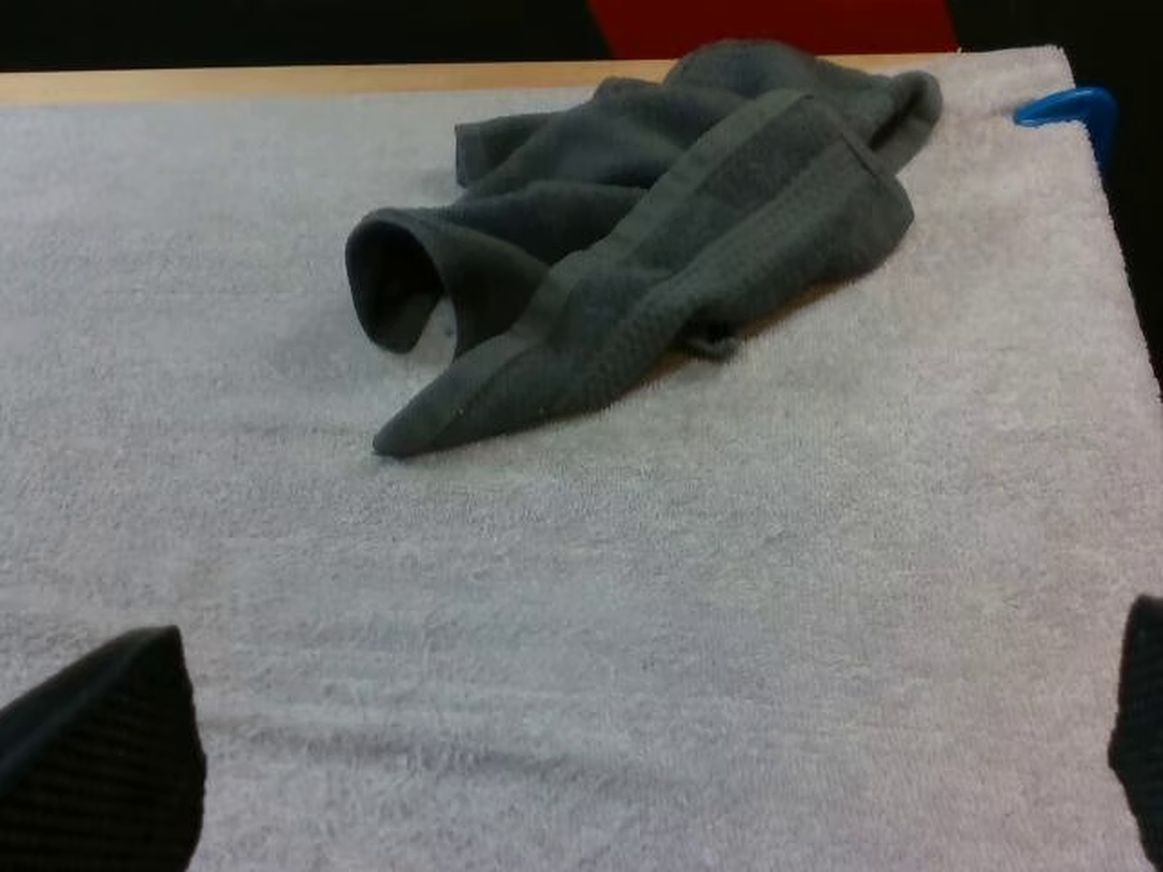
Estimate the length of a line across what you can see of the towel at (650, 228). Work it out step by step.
Real span ≈ 32.3 cm
Opposite edges: (361, 321), (924, 141)
Apparent span = √((924 − 361)² + (321 − 141)²) = 591 px
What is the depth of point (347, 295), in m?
0.577
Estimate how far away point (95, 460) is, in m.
0.515
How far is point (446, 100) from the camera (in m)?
0.699
